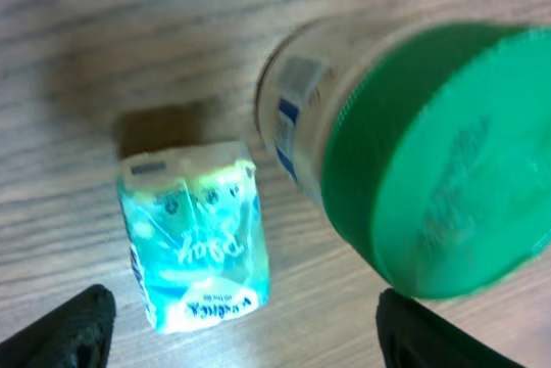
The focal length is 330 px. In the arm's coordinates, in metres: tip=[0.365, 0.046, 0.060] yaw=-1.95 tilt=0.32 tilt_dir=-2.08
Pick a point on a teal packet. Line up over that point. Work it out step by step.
Teal packet: at (187, 187)
Spot straight below the gripper: (226, 240)
Error right in the image: about -0.012 m
Error up in the image: about 0.022 m
Image right, in the arm's axes = (cos(yaw), sin(yaw)) = (cos(-1.95), sin(-1.95)) = (-0.370, -0.929)
Image up, in the arm's axes = (-sin(yaw), cos(yaw)) = (0.929, -0.370)
Move = error right * image right + error up * image up = -0.012 * (-0.370, -0.929) + 0.022 * (0.929, -0.370) = (0.025, 0.003) m
Target = tip + move = (0.365, 0.046) + (0.025, 0.003) = (0.390, 0.049) m
Distance to move = sqrt(0.025^2 + 0.003^2) = 0.025 m
Lined up before the move (within 0.02 m)? 0.025 >= 0.02, so no
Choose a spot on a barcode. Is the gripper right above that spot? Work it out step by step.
Barcode: at (302, 73)
Spot straight below the gripper: (226, 240)
Error right in the image: about 0.027 m
Error up in the image: about 0.057 m
Image right, in the arm's axes = (cos(yaw), sin(yaw)) = (cos(-1.95), sin(-1.95)) = (-0.370, -0.929)
Image up, in the arm's axes = (-sin(yaw), cos(yaw)) = (0.929, -0.370)
Move = error right * image right + error up * image up = 0.027 * (-0.370, -0.929) + 0.057 * (0.929, -0.370) = (0.043, -0.046) m
Target = tip + move = (0.365, 0.046) + (0.043, -0.046) = (0.408, 0.000) m
Distance to move = sqrt(0.043^2 + (-0.046)^2) = 0.063 m
Lined up (within 0.02 m)? 0.063 >= 0.02, so no
